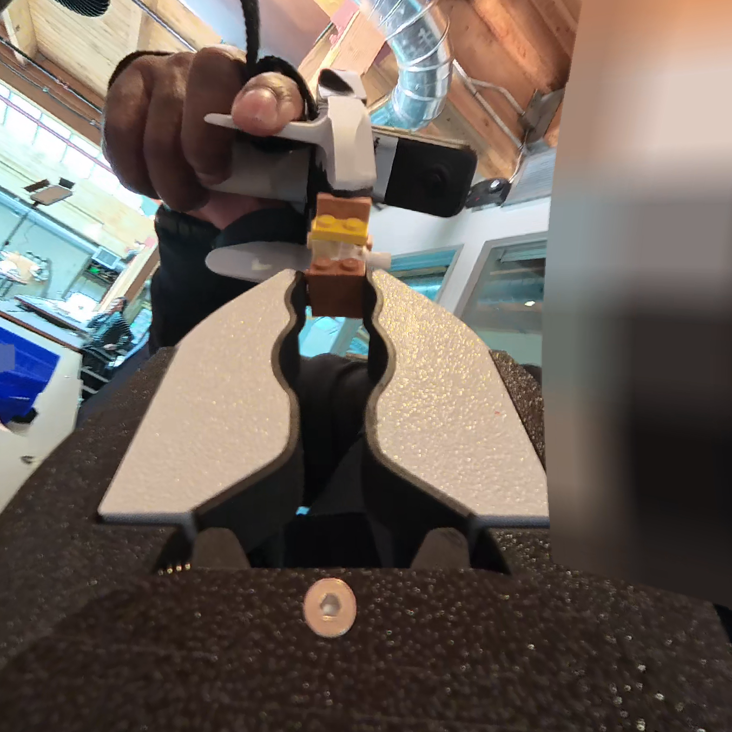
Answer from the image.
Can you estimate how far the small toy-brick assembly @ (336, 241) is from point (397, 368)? 54 mm
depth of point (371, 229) 3836 mm
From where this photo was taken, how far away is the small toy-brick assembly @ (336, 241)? 126 mm
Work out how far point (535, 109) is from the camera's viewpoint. 2595 mm
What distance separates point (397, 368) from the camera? 90 mm
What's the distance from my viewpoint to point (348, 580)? 55 mm
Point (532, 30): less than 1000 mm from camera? no
